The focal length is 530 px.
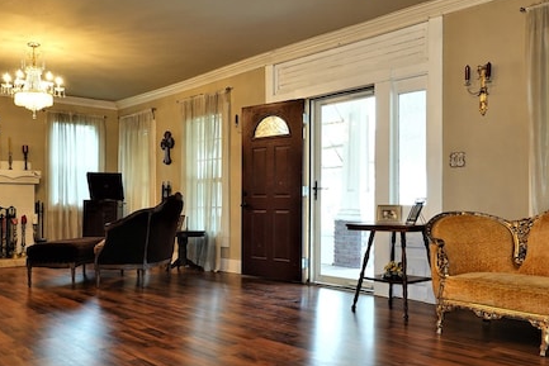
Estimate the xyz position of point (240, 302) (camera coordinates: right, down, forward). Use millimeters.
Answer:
(-319, 1108, 4830)

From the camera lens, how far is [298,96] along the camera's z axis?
20.4 feet

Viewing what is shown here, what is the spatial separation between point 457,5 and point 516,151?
142 cm

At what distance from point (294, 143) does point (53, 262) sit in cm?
304

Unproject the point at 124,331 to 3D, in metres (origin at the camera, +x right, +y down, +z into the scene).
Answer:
(-1.06, 1.05, 3.65)

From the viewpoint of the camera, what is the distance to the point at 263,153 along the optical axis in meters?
6.56

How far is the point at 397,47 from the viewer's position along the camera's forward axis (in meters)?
5.27

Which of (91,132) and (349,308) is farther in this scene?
(91,132)

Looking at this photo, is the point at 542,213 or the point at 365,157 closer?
the point at 542,213

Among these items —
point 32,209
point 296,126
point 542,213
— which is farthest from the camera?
point 32,209

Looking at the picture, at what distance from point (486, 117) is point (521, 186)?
68 centimetres

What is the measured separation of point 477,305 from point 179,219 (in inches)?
163

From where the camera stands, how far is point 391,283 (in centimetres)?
440

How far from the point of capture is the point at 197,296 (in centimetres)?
508

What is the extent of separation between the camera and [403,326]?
3897 mm

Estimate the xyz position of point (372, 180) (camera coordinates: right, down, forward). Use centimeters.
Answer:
(117, -3, 638)

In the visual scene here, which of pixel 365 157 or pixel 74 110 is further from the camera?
pixel 74 110

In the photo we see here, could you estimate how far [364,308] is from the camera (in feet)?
15.1

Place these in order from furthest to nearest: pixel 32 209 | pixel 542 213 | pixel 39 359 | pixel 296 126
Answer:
pixel 32 209 > pixel 296 126 > pixel 542 213 > pixel 39 359

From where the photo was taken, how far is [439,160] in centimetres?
486

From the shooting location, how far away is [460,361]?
2.99 metres

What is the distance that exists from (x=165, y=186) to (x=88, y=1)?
393 cm

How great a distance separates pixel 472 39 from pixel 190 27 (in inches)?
108
